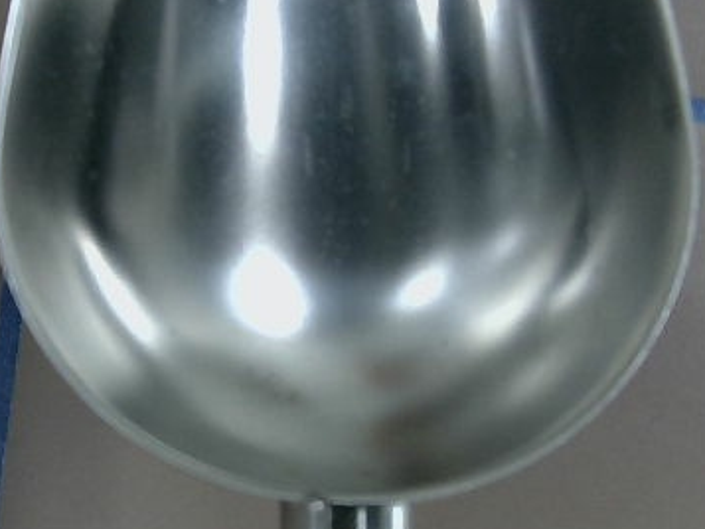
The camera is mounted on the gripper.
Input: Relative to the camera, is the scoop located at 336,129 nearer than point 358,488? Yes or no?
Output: no
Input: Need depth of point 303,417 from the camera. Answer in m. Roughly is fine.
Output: 0.12 metres, roughly.
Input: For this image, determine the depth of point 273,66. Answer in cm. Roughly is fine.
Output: It's about 14 centimetres away.
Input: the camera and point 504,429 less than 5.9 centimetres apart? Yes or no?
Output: no
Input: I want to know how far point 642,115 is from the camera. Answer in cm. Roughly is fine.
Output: Maybe 16 centimetres.
